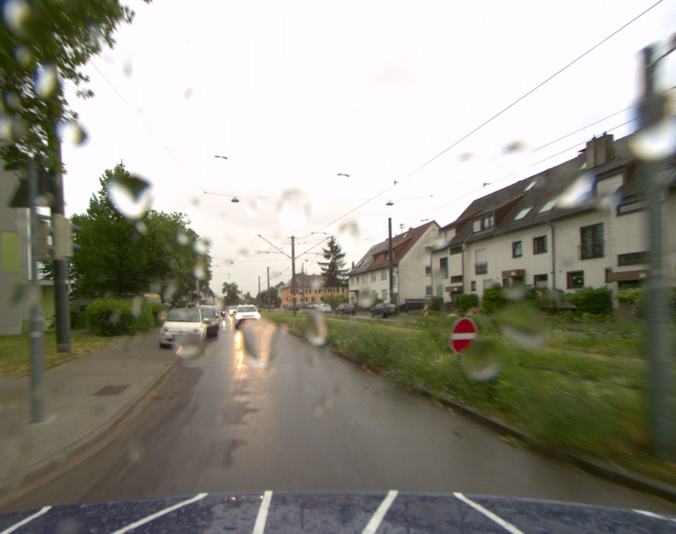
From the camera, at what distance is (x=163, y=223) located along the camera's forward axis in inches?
2256

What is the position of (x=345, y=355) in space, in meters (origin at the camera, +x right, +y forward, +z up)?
(0.13, 10.26, -2.46)

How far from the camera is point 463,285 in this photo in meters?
37.7

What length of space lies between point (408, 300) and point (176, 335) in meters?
36.4

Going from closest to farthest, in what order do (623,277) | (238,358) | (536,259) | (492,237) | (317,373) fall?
1. (317,373)
2. (238,358)
3. (623,277)
4. (536,259)
5. (492,237)

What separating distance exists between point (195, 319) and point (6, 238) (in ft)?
35.1

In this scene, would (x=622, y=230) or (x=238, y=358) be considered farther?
(x=622, y=230)

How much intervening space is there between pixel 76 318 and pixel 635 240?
32.5m

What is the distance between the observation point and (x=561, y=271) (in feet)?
93.4

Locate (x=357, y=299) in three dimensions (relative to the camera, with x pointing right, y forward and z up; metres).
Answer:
(2.75, 66.95, -5.84)

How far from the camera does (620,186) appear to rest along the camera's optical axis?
25.5 metres

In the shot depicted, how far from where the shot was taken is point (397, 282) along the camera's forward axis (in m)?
51.7

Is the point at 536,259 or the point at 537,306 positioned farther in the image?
the point at 536,259

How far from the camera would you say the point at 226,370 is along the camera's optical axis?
355 inches

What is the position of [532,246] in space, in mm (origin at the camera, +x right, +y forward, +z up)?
(13850, 30907, 1286)

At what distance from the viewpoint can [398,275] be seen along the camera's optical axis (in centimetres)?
5156

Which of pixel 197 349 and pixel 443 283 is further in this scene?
pixel 443 283

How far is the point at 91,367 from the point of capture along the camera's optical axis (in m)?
8.85

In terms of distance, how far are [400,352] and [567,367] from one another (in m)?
3.62

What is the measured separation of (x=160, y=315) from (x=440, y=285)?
1155 inches

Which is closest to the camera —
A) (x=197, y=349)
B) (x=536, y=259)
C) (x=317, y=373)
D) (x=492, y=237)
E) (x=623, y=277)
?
(x=317, y=373)

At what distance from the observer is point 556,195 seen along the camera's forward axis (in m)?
31.8

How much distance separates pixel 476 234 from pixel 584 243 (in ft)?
35.7
